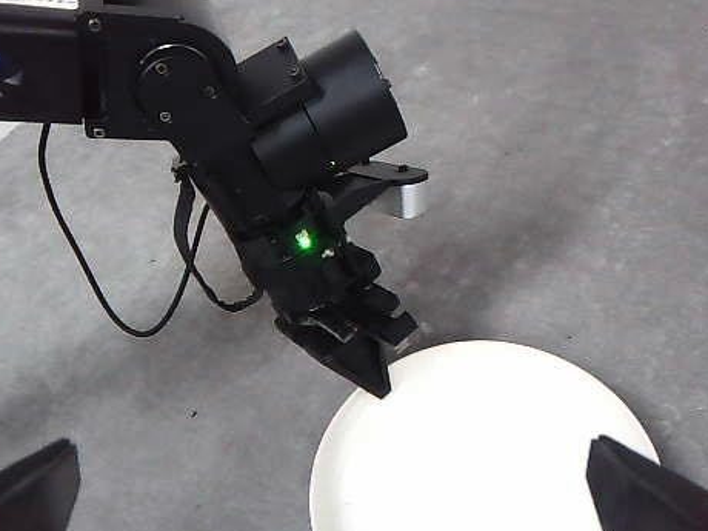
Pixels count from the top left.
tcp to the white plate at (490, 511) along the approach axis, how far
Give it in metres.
Measured along the approach axis, the fingertips are short of the white plate at (490, 511) by 0.245 metres.
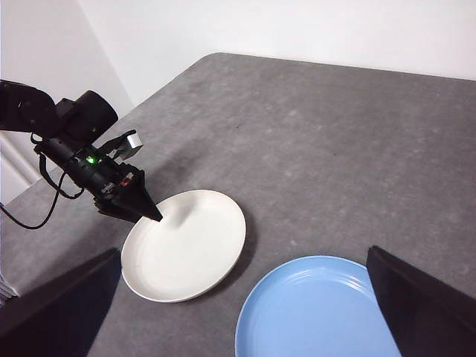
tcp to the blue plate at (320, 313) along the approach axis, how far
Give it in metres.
Measured along the approach axis, the fingertips are short of the blue plate at (320, 313) by 0.217 metres.
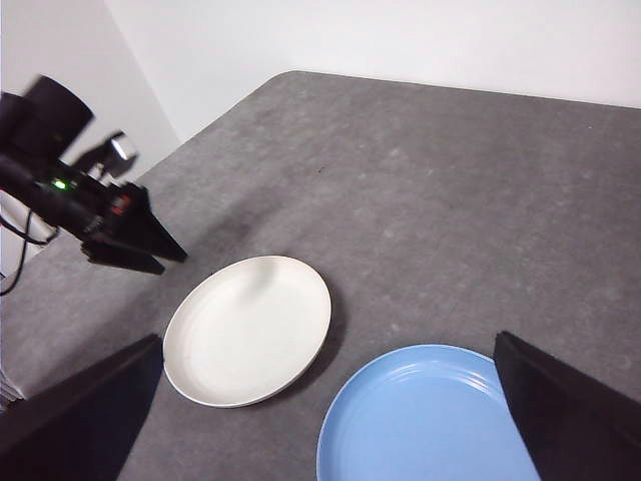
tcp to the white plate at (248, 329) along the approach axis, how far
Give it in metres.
Measured along the approach axis, the fingertips are short of the white plate at (248, 329) by 0.349 metres.
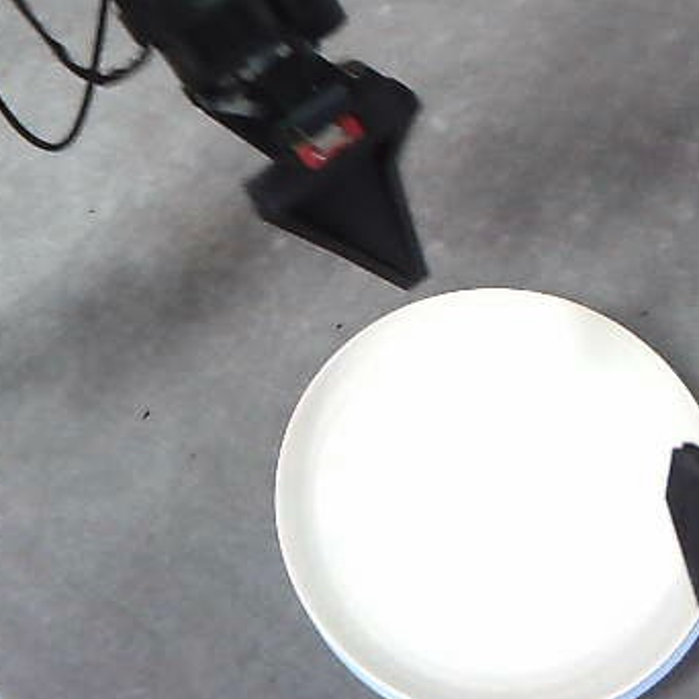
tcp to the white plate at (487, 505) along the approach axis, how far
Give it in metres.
Measured along the approach axis, the fingertips are short of the white plate at (487, 505) by 0.265 metres.
